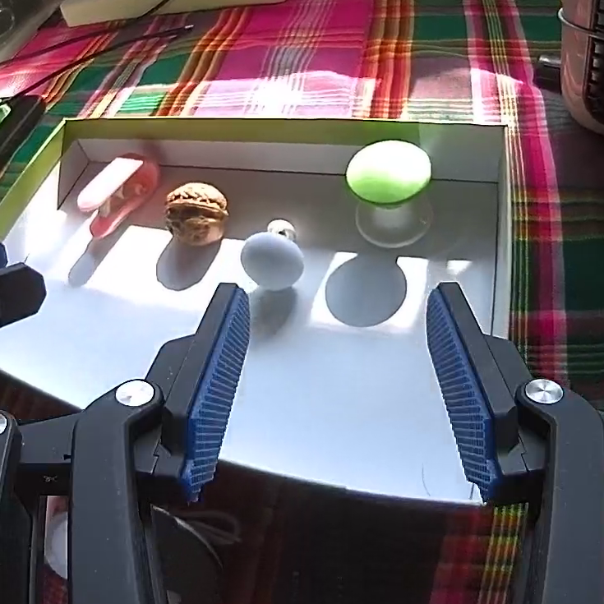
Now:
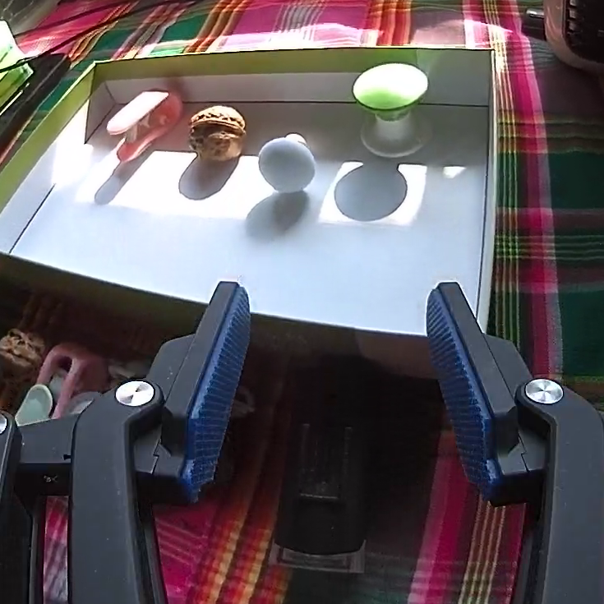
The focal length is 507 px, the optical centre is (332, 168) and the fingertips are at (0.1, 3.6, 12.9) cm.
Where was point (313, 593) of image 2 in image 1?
out of view
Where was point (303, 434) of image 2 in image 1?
[293, 581]
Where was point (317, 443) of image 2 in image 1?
[307, 589]
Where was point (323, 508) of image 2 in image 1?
out of view
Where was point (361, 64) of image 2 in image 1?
[355, 138]
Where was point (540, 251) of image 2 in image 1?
[551, 363]
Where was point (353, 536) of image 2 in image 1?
out of view
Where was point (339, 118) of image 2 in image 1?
[332, 194]
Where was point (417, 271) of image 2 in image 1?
[417, 388]
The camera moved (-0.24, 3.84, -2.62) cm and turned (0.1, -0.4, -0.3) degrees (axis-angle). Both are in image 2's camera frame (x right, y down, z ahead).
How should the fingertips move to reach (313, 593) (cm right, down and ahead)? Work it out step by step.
Same point in image 1: out of view, so can't triangulate
Estimated depth ≈ 11.3 cm
Right of the camera ≈ -0.6 cm
Down from the camera ≈ 12.9 cm
Offset = (right, down, depth) - fingertips = (-0.6, 12.9, 11.3) - (0.1, 3.6, 12.9) = (-0.7, 9.3, -1.6) cm
If I closed now, would that point be between the fingertips? no
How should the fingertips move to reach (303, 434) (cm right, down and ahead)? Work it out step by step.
Same point in image 1: (293, 581)
Lens distortion: too large to triangulate
Estimated depth ≈ 13.6 cm
Right of the camera ≈ -0.9 cm
Down from the camera ≈ 7.9 cm
Offset = (right, down, depth) - fingertips = (-0.9, 7.9, 13.6) - (0.1, 3.6, 12.9) = (-1.0, 4.3, 0.7) cm
If I closed now, would that point be between the fingertips? no
